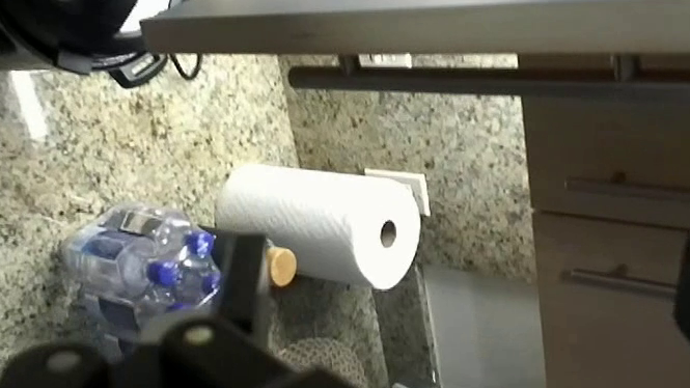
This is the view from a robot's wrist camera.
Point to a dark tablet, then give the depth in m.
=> I don't see the dark tablet anywhere in the frame.
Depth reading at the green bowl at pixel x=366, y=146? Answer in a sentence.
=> I don't see a green bowl.
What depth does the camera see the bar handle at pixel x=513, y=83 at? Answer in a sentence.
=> The distance from the camera to the bar handle at pixel x=513, y=83 is 0.297m.
